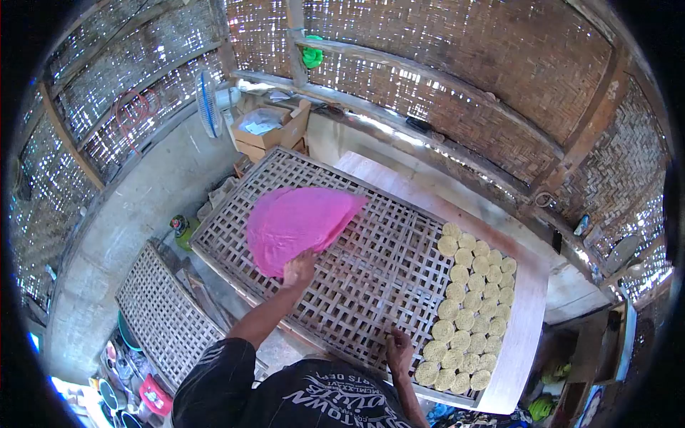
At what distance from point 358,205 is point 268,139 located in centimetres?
53.7

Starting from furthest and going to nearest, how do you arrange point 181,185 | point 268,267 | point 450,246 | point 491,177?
point 181,185, point 491,177, point 450,246, point 268,267

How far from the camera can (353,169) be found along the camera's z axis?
92.5cm

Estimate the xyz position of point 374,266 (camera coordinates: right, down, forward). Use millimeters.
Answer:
(99, 181, 692)

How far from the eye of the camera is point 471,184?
854mm

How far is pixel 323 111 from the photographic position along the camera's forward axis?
3.426 feet

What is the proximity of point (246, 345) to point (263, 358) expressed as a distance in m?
1.030

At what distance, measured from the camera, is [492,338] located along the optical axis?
51.5 centimetres

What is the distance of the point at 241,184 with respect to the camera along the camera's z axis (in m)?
0.818

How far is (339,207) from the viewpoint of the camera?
0.790m

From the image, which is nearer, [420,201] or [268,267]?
[268,267]

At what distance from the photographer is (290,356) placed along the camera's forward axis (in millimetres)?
1074

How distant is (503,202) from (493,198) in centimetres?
6.0

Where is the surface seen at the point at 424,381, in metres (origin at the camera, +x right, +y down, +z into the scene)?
(0.235, 0.500, 0.464)

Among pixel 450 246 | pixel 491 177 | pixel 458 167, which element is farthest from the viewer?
pixel 458 167

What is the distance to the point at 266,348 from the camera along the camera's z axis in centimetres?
107.6

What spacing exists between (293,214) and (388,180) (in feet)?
1.363

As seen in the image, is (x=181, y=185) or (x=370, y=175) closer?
(x=370, y=175)

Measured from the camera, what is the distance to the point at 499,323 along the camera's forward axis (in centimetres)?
54.3

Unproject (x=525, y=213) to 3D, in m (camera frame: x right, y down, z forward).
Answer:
(0.877, 0.014, 0.786)

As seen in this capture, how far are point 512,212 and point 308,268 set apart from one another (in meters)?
0.935

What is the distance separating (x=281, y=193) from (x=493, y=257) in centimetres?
85.9

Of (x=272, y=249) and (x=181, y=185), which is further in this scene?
(x=181, y=185)
